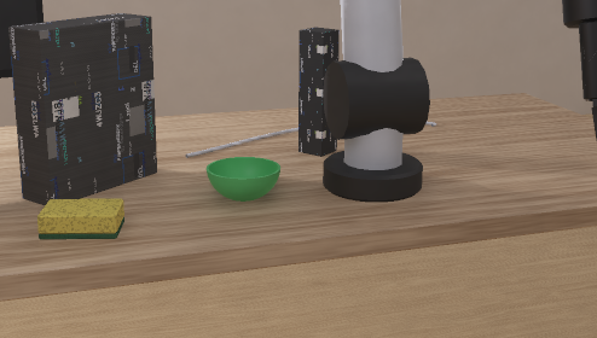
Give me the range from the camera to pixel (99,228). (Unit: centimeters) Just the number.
93.3
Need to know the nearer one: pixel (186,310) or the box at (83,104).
box at (83,104)
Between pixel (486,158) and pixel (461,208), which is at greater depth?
pixel (486,158)
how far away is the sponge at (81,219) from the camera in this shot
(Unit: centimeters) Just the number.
92.9
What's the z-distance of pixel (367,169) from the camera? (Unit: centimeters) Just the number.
107.0
